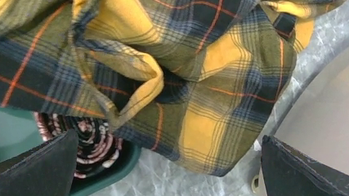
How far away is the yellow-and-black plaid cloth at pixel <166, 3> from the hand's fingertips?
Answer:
Close to 12.2 centimetres.
